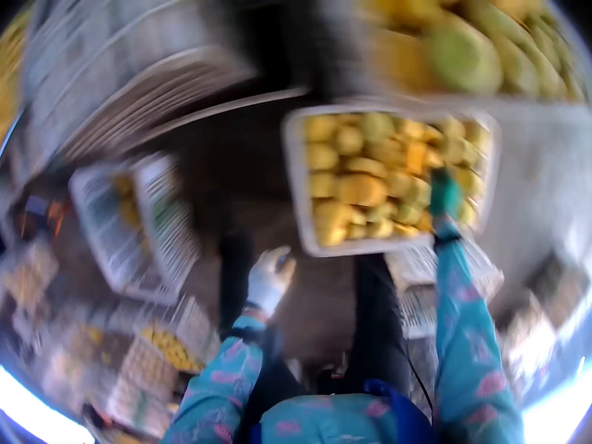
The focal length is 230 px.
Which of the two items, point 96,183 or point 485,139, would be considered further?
point 96,183

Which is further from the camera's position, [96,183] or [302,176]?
[96,183]

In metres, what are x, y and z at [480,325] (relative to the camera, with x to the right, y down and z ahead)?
(0.267, 0.145, 0.219)

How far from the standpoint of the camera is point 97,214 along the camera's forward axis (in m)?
0.625

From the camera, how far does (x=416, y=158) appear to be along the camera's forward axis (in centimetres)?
44.3

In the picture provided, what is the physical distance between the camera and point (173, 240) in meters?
0.710

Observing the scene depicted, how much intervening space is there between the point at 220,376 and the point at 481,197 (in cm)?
74.1

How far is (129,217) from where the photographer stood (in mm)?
764

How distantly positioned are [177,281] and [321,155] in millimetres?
678

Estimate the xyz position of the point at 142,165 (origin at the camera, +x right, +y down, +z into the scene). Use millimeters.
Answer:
(-434, -164, 525)

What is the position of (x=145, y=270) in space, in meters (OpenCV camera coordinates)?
(-0.657, 0.209, 0.822)

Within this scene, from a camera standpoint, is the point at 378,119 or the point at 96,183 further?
the point at 96,183

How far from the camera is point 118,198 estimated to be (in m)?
0.701

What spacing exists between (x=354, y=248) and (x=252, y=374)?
39.7 cm

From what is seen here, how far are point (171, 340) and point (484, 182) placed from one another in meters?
1.437

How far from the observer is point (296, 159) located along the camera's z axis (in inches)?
17.95

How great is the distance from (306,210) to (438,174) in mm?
299

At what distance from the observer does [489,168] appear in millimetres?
428

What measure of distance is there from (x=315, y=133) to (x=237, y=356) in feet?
1.446

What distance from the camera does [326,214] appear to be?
1.726 ft

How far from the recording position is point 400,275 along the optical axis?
663 millimetres
